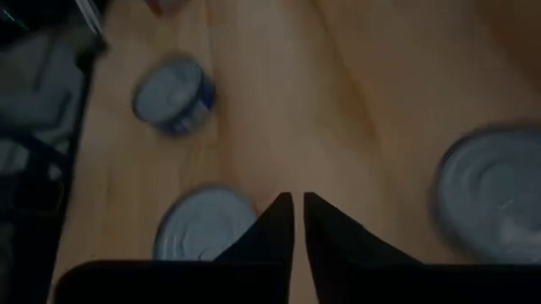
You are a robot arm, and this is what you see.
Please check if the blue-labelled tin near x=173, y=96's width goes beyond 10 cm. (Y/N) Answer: N
